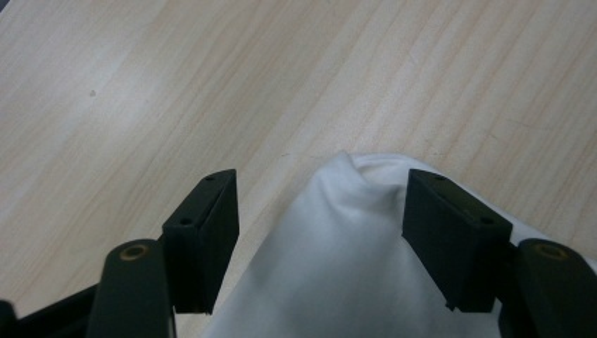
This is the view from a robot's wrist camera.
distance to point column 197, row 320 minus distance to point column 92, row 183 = -3.6 cm
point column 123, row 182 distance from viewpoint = 15.3 cm
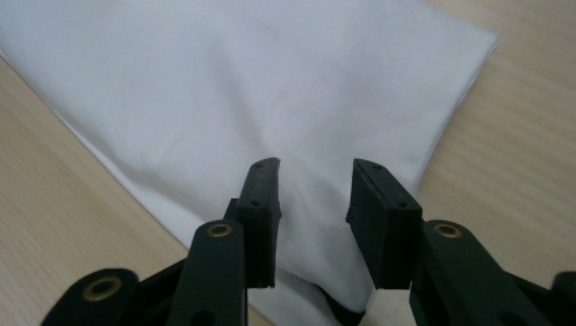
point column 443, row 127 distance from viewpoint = 14.5 cm
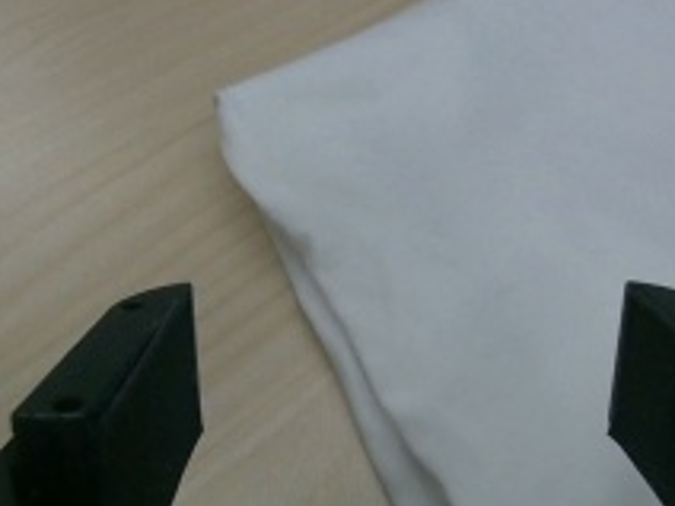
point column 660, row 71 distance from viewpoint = 21.9 cm
